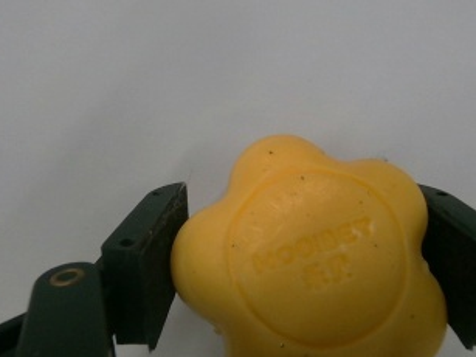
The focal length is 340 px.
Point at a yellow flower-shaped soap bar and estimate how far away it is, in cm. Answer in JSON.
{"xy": [301, 272], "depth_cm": 6.7}
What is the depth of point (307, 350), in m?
0.066
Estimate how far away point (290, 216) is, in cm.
6.9
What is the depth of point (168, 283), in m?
0.079
